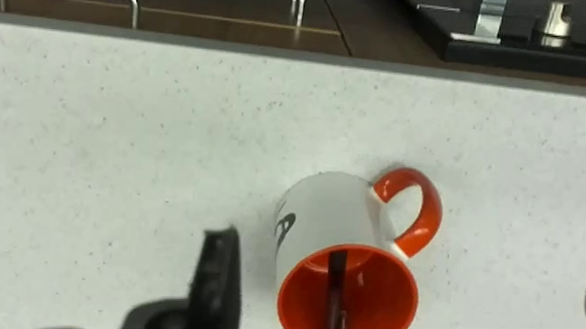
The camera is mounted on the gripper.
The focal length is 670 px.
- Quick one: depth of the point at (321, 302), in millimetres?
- 450mm, roughly.
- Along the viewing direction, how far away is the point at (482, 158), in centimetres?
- It's roughly 46.2cm from the lens.
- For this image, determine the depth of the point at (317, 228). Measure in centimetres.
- The depth is 39.8cm.
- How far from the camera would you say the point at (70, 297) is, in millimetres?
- The depth is 497mm.
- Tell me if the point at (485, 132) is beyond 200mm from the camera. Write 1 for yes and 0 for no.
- 1
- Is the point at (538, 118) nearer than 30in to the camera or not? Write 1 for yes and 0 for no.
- 1
